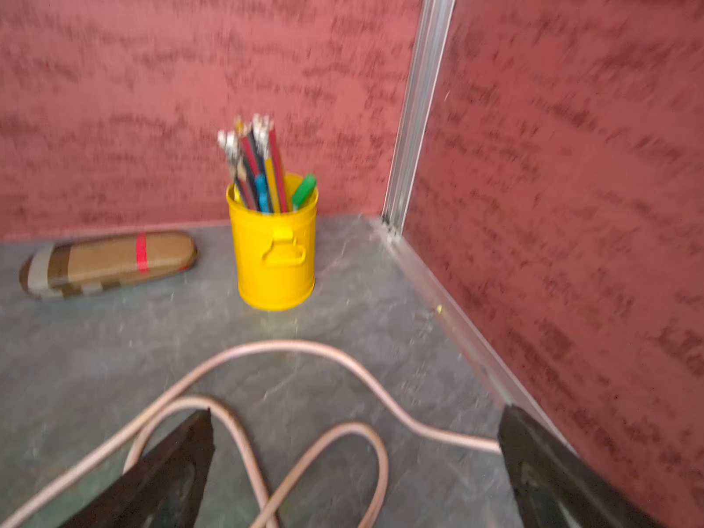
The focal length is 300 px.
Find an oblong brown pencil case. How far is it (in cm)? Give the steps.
Position in the image: (110, 263)
Edge pixels: (104, 236), (112, 287)
Size in pixels = sqrt((112 - 104)^2 + (287 - 236)^2) = 52 px
Real size: about 5.7 cm
Depth = focal length * real size / size in pixels = 300 * 5.7 / 52 = 32.9 cm
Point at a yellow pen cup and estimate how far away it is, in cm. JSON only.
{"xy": [276, 255], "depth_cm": 29.6}
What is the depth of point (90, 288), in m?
0.316
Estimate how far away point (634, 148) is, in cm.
23.6
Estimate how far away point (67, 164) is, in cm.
37.3
